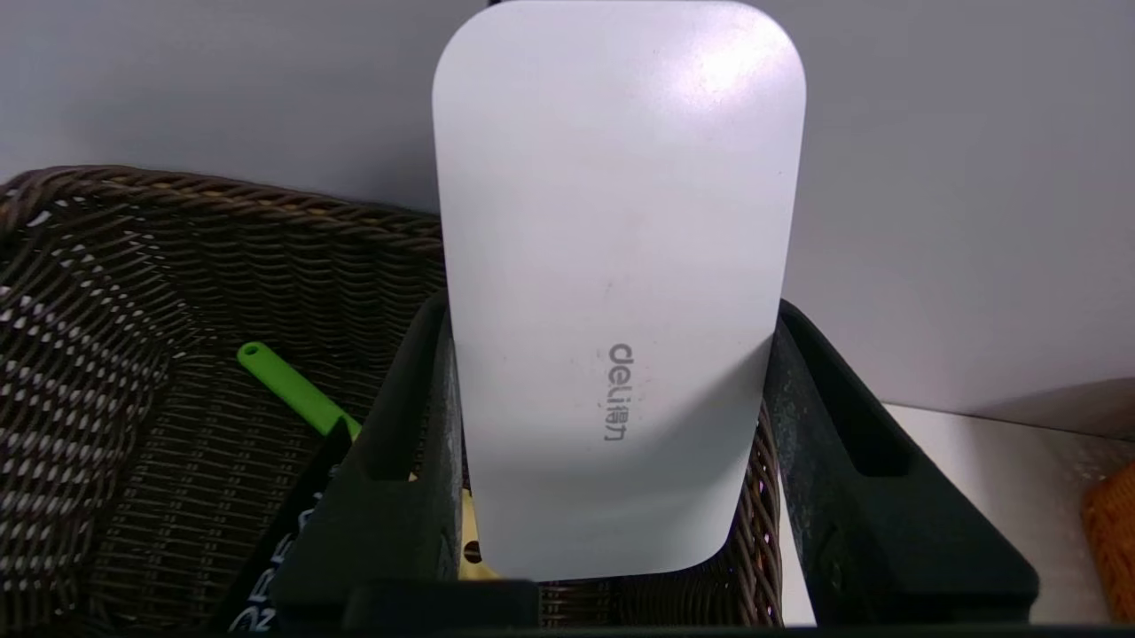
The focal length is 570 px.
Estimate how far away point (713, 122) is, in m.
0.11
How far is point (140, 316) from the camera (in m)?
0.26
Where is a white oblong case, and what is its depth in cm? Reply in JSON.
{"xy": [613, 266], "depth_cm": 11.6}
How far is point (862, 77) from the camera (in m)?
0.17
